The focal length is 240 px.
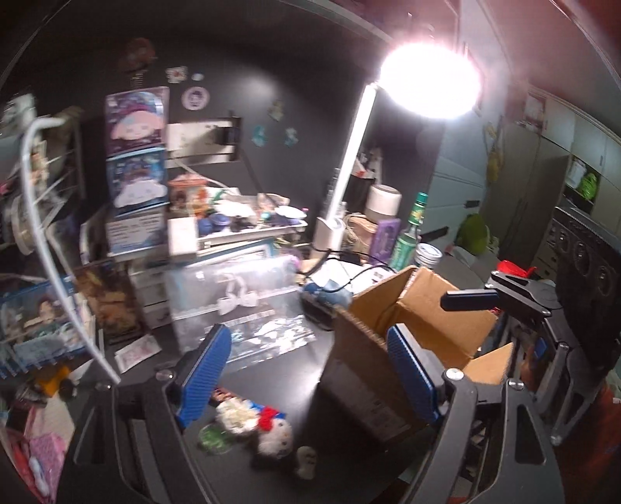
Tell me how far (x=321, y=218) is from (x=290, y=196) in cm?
12.5

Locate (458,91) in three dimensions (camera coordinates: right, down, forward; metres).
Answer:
(0.259, -0.295, 0.269)

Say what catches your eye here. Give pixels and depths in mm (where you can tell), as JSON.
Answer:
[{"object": "green bottle", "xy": [407, 236], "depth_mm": 531}, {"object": "clear plastic bag", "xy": [267, 333]}, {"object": "dark desk", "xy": [271, 372], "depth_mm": 342}, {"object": "clear storage case", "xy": [229, 286]}, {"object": "red bow", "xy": [267, 418], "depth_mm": 245}, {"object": "pale fluffy toy", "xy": [236, 415], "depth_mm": 242}]

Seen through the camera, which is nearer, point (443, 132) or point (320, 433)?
point (320, 433)

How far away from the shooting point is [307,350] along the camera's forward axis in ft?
1.28

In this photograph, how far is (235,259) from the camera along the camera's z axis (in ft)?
1.24

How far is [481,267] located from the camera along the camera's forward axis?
121.2 cm

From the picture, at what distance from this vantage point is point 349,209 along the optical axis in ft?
2.21

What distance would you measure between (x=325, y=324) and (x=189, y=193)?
1.124 feet

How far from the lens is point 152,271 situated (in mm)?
311

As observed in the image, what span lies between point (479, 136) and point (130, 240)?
1.88 metres

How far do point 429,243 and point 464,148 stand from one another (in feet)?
2.00

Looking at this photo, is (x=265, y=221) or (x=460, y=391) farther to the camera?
(x=265, y=221)

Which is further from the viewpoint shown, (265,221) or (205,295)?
(265,221)

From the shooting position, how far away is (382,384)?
8.41 inches

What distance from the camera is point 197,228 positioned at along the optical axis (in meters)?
0.34

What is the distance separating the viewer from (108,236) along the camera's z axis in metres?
0.26

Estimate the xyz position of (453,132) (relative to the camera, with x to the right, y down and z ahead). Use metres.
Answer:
(0.691, -0.623, 0.856)
